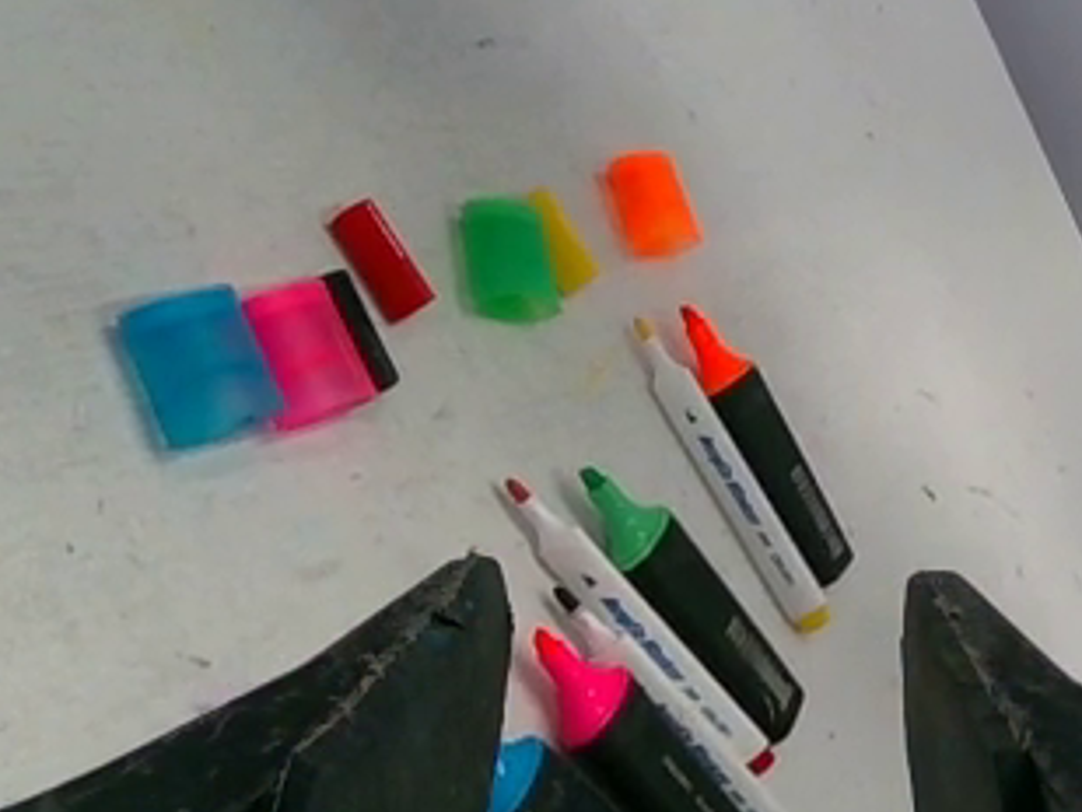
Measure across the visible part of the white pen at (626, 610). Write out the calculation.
Real span ≈ 10.9 cm
Endpoints: (501, 485), (771, 755)
Apparent span = √((771 − 501)² + (755 − 485)²) = 382 px
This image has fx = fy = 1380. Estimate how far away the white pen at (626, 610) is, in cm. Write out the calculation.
Distance from the camera = focal length × real span ÷ apparent span = 1380 × 10.9 ÷ 382 = 39.4 cm
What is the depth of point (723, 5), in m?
0.54
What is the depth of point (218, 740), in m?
0.10
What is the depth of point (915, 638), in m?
0.13
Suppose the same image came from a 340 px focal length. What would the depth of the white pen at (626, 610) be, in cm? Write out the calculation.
Distance from the camera = focal length × real span ÷ apparent span = 340 × 10.9 ÷ 382 = 9.7 cm
